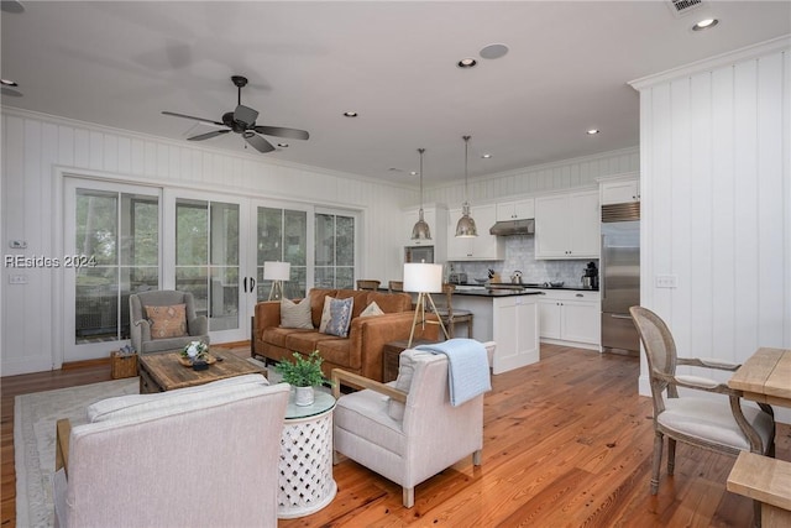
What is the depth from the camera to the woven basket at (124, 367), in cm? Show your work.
Edges: (117, 351), (117, 379)
Physical size parallel to the image plane ≈ 29.4 cm
Apparent size = 379 - 351 = 28 px
Focal length ≈ 410 px
Depth = focal length * physical size / apparent size = 410 * 29.4 / 28 = 430.5 cm
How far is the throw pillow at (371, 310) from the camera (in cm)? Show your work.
Edges: (359, 315), (384, 312)
Physical size parallel to the image plane ≈ 25.1 cm
Apparent size = sqrt((384 - 359)^2 + (315 - 312)^2) = 25 px
Depth = focal length * physical size / apparent size = 410 * 25.1 / 25 = 411.6 cm
